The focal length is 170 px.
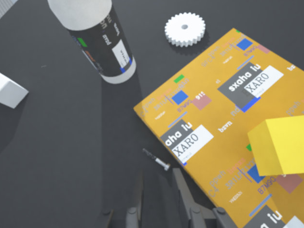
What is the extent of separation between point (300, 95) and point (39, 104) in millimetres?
303

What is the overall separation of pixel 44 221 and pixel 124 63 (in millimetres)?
188

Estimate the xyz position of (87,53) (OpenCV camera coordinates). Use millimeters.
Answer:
(-67, -62, 176)

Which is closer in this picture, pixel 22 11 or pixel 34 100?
pixel 34 100

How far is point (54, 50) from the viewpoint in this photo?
0.875ft

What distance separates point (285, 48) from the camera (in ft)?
0.664

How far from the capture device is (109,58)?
180 millimetres

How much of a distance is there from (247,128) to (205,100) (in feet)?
0.153

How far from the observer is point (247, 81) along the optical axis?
17.5cm

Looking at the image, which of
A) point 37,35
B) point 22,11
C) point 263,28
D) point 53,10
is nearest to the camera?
point 53,10

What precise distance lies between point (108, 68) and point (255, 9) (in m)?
0.215

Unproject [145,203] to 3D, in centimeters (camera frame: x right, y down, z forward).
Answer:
(-0.6, 8.7, 16.6)

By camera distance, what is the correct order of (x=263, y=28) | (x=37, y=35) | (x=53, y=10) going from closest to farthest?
(x=53, y=10), (x=263, y=28), (x=37, y=35)

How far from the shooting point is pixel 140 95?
21.1 centimetres

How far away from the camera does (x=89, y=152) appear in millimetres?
194

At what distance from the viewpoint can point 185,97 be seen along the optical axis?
0.180 meters

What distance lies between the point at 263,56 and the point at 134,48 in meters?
0.159

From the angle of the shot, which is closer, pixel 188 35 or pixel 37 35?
pixel 188 35

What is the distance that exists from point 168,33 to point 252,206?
215mm

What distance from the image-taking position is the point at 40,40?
0.281 meters

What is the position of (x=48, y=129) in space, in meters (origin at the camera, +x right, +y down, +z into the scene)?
(-0.130, 0.019, 0.215)

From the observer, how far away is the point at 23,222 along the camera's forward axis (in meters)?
0.178
